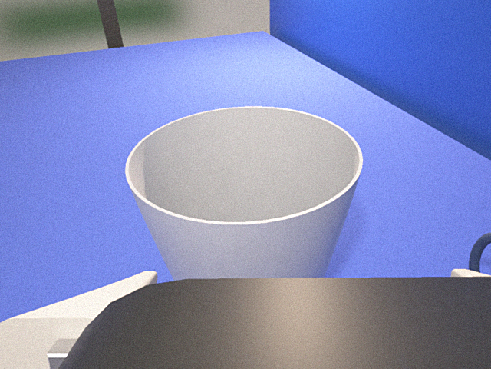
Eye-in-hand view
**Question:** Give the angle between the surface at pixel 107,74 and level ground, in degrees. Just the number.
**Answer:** 0

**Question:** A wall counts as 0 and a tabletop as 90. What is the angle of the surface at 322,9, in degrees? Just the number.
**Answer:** 0

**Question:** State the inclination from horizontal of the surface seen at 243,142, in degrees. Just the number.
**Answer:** 82

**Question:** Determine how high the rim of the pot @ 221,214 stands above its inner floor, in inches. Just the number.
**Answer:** 7

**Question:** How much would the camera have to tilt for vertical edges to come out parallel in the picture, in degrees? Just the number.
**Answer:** 34

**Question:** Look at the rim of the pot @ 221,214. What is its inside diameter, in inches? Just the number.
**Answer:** 8

